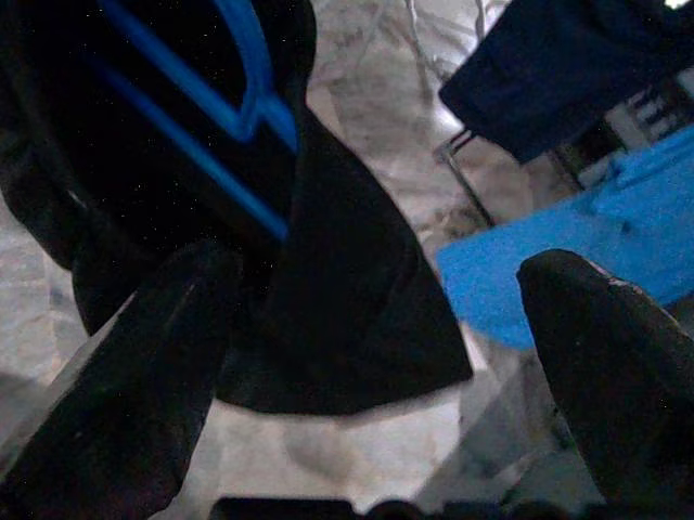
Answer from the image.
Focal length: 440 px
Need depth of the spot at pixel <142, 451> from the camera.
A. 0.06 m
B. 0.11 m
A
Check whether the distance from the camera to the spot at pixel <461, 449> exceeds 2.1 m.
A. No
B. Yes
A
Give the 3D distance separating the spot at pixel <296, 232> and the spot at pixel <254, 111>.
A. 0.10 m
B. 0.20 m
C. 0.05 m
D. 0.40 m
C
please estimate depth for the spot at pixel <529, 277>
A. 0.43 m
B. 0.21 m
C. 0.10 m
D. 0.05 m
C
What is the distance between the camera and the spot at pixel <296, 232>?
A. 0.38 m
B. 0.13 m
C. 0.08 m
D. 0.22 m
B
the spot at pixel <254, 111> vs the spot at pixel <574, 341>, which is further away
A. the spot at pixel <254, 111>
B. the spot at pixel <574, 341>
A
